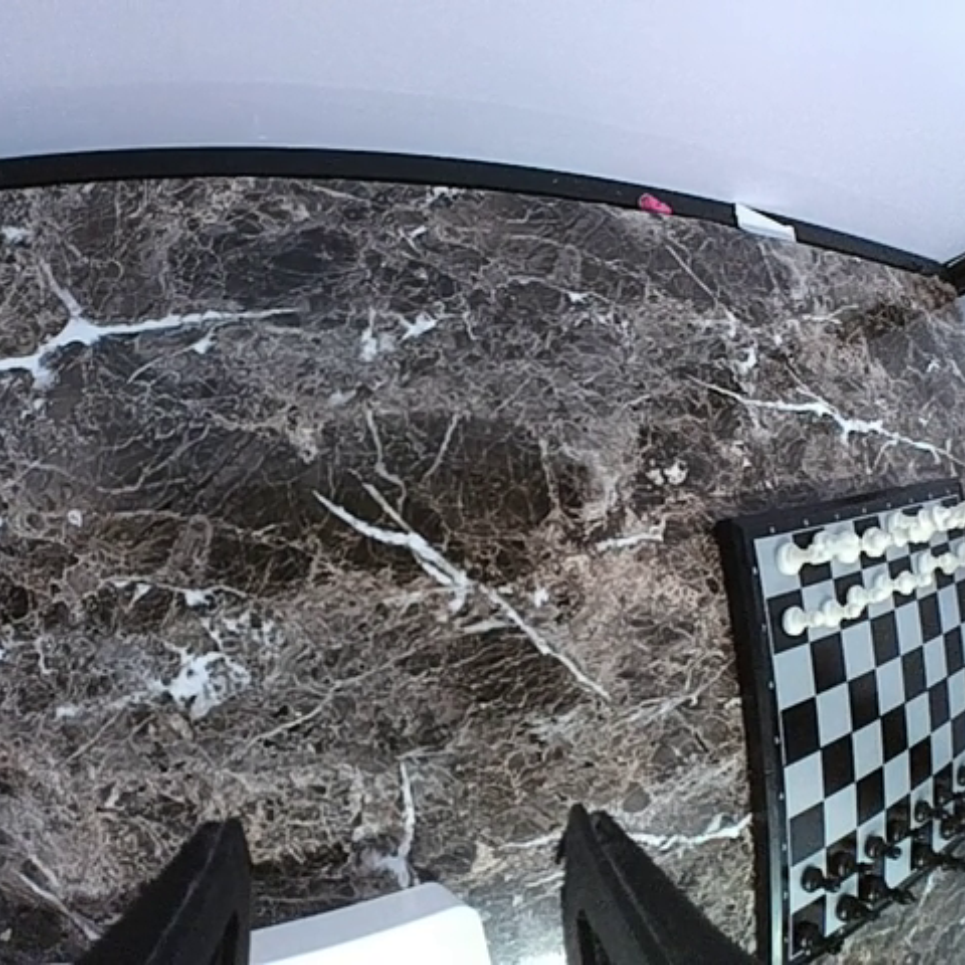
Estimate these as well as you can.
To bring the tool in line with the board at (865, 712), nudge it right.
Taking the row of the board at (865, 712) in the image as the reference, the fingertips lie below it.
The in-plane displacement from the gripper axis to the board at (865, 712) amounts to 28.7 cm to the right and 17.8 cm down.
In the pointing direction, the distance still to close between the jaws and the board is 19.2 cm.
